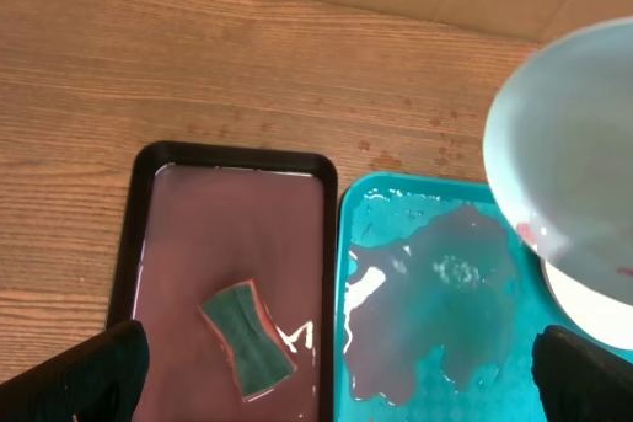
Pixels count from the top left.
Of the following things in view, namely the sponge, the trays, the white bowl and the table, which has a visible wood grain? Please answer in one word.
Table

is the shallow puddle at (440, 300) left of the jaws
no

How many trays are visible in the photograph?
Two trays

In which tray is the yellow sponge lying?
The sponge is green rather than yellow, and it lies in the tray with the black rim.

